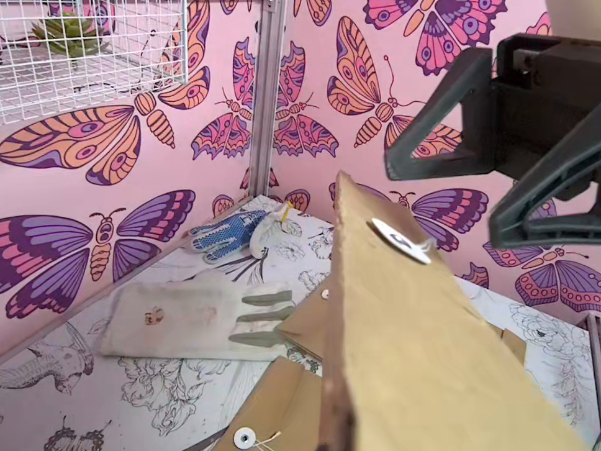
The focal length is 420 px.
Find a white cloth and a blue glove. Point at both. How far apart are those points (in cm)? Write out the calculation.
White cloth: pixel (198, 307), depth: about 62.4 cm
Blue glove: pixel (219, 239), depth: about 76.7 cm
Offset across the image: about 9.3 cm
Depth offset = 76.7 - 62.4 = 14.3 cm
Distance = sqrt(offset across the image^2 + depth offset^2) = sqrt(9.3^2 + 14.3^2) = 17.1 cm
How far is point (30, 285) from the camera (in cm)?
53.8
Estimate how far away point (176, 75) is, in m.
0.662
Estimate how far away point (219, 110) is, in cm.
78.5
